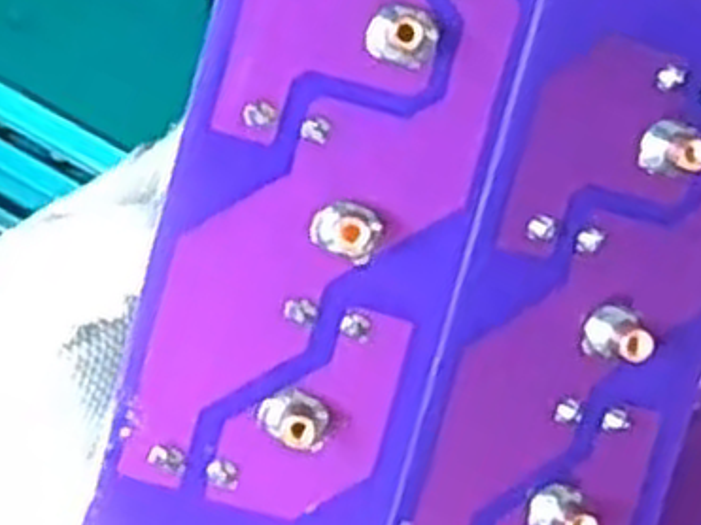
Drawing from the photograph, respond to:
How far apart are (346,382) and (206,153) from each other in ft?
0.156

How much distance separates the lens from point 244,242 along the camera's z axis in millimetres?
239

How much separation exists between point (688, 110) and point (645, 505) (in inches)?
2.98

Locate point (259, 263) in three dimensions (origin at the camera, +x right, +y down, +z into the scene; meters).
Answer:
(-0.016, 0.000, 0.240)

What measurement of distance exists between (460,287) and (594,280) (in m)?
0.026

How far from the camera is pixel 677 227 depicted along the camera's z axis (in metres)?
0.252

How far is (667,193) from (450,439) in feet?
0.197

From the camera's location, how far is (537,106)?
0.781ft

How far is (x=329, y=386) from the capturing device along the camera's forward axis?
24.3cm

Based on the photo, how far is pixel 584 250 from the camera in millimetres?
247

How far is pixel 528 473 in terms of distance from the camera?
0.833 ft

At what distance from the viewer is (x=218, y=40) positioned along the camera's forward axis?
0.769 ft

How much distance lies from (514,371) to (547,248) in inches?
0.92

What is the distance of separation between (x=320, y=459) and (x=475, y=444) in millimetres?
29

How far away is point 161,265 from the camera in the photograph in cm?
24.0

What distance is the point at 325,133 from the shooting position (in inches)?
9.32

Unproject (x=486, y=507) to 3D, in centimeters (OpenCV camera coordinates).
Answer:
(2.5, 4.5, 25.3)

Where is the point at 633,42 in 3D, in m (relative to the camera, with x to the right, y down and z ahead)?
(0.050, -0.039, 0.241)
